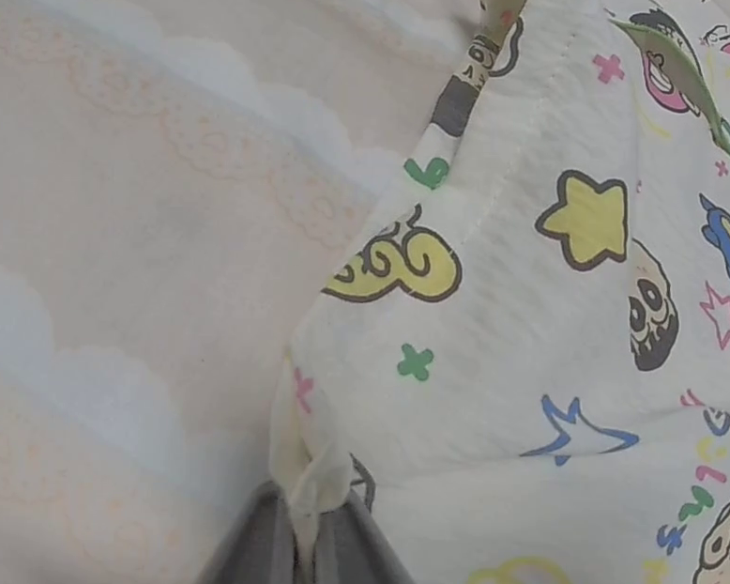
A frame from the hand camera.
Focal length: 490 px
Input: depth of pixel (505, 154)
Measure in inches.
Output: 4.3 inches
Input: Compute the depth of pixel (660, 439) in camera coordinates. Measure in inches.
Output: 4.4 inches
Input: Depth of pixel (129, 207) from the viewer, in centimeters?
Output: 9.1 centimeters
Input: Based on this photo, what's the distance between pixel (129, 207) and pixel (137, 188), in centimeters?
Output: 0.5 centimeters
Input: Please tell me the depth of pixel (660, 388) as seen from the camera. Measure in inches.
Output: 4.9 inches
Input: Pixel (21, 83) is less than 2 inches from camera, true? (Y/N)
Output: N
